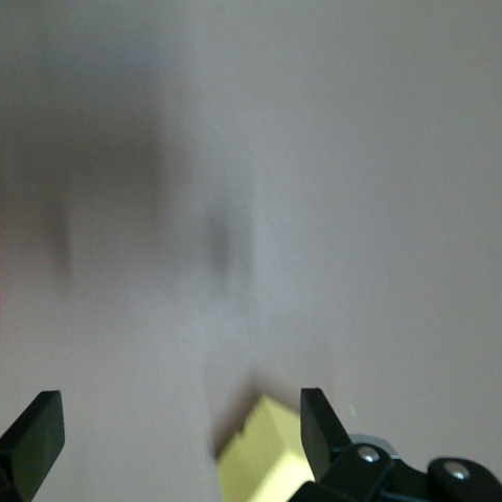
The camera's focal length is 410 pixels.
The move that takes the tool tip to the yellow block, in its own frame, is 0.041 metres right, 0.063 metres down and 0.049 metres forward.
